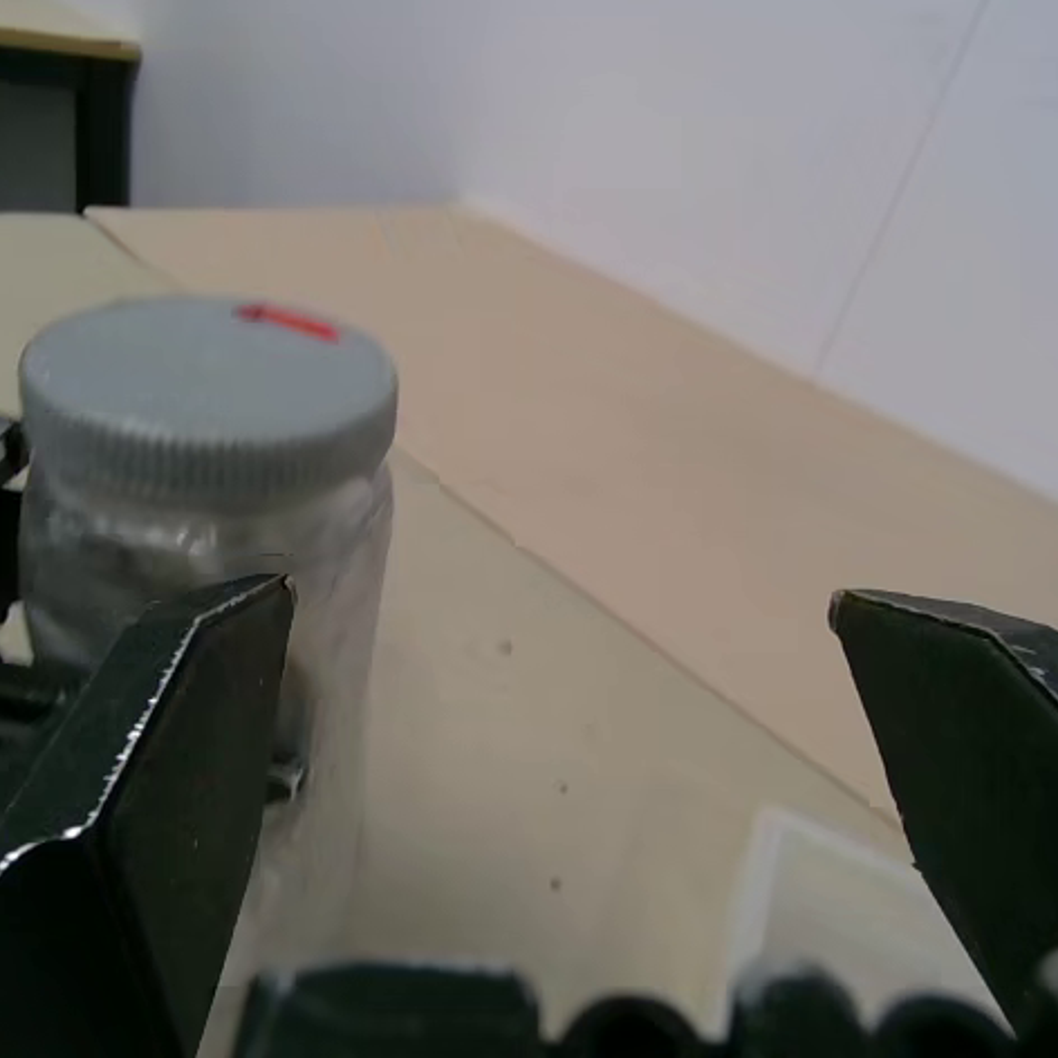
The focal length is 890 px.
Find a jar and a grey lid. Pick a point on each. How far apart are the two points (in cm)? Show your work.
Jar: pixel (209, 435), depth ≈ 11.0 cm
Grey lid: pixel (180, 397), depth ≈ 11.3 cm
Offset across the image ≈ 0.7 cm
Depth offset = 11.3 - 11.0 = 0.3 cm
Total distance = √(offset across the image² + depth offset²) = √(0.7² + 0.3²) = 0.8 cm
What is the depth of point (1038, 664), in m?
0.07
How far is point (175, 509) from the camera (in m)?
0.12
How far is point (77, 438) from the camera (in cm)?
10.4
